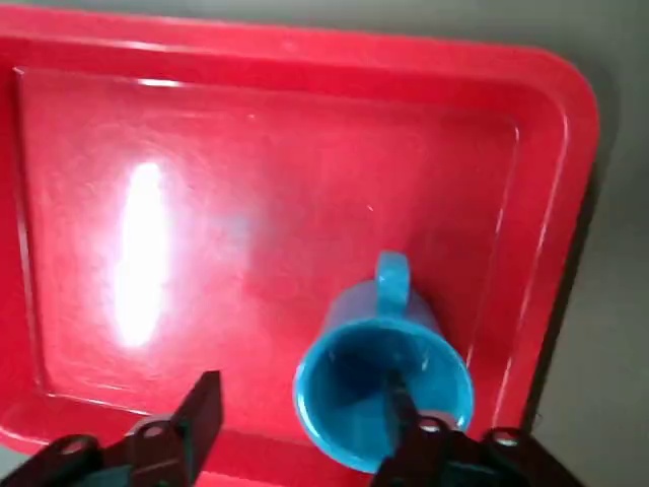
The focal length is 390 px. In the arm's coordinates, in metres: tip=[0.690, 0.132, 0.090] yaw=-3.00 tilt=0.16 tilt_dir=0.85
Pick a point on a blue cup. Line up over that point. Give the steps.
Blue cup: pixel (383, 327)
Going straight down, the gripper lands at: (311, 361)
Error right in the picture ≈ 0.031 m
Error up in the picture ≈ 0.018 m
Picture right, in the arm's axes = (cos(yaw), sin(yaw)) = (cos(-3.00), sin(-3.00)) = (-0.990, -0.141)
Picture up, in the arm's axes = (-sin(yaw), cos(yaw)) = (0.141, -0.990)
Move = error right × picture right + error up × picture up = 0.031 × (-0.990, -0.141) + 0.018 × (0.141, -0.990) = (-0.028, -0.022) m
Target = tip + move = (0.690, 0.132) + (-0.028, -0.022) = (0.662, 0.110) m
Distance to move = √((-0.028)² + (-0.022)²) = 0.036 m
Lined up to begin with (within 0.02 m)? 0.036 ≥ 0.02, so no
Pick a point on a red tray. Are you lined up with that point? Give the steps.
Red tray: pixel (206, 177)
Going straight down, the gripper lands at: (311, 361)
Error right in the picture ≈ -0.071 m
Error up in the picture ≈ 0.076 m
Picture right, in the arm's axes = (cos(yaw), sin(yaw)) = (cos(-3.00), sin(-3.00)) = (-0.990, -0.141)
Picture up, in the arm's axes = (-sin(yaw), cos(yaw)) = (0.141, -0.990)
Move = error right × picture right + error up × picture up = -0.071 × (-0.990, -0.141) + 0.076 × (0.141, -0.990) = (0.081, -0.065) m
Target = tip + move = (0.690, 0.132) + (0.081, -0.065) = (0.771, 0.067) m
Distance to move = √(0.081² + (-0.065)²) = 0.104 m
Lined up (within 0.02 m)? 0.104 ≥ 0.02, so no
